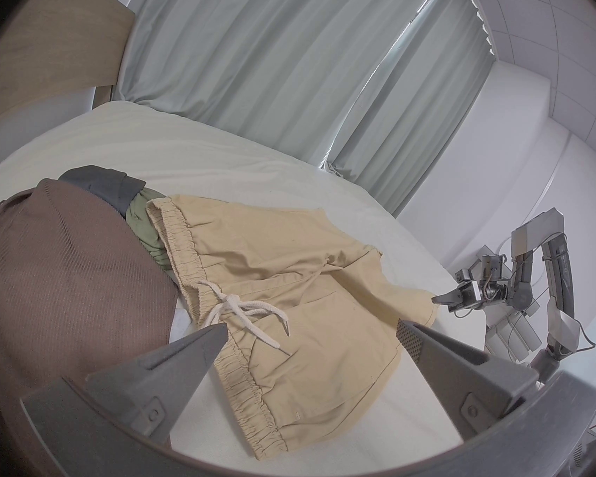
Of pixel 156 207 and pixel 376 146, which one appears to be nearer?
pixel 156 207

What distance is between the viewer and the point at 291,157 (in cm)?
116.7

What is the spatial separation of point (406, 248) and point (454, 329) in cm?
45.9

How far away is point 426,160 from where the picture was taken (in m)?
1.623

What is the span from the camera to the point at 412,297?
0.342 meters

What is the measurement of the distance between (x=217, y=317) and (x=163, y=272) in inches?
3.53

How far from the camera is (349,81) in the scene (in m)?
0.937

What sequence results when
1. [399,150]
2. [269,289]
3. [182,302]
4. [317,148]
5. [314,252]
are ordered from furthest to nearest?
[399,150]
[317,148]
[314,252]
[269,289]
[182,302]

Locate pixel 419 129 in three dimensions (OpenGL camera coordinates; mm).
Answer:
(1145, 1044, -1337)

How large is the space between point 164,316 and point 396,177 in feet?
6.765

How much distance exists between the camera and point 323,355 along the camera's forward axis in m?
0.211

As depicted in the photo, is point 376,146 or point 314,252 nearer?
point 314,252

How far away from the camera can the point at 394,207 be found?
6.429 feet

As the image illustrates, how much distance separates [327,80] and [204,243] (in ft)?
4.124

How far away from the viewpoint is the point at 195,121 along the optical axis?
2.697ft

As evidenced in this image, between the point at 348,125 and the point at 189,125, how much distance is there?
106.2 centimetres

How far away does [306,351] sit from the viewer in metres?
0.204

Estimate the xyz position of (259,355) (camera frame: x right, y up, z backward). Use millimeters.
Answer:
(-41, -120, -167)

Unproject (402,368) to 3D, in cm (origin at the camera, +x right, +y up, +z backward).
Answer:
(17.8, -22.9, -24.5)

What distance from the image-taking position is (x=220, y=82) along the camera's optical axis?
0.750 meters

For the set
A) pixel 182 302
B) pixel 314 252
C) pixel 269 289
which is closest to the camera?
pixel 182 302

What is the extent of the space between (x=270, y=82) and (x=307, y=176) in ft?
2.028

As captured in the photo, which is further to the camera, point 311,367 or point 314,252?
point 314,252
